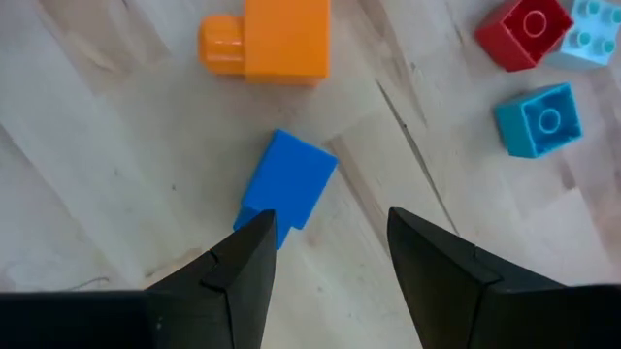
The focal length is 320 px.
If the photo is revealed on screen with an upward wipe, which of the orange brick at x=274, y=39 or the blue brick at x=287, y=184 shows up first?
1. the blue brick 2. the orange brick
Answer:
1. the blue brick
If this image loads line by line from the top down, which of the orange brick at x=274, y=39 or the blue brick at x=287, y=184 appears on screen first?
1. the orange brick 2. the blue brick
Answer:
1. the orange brick
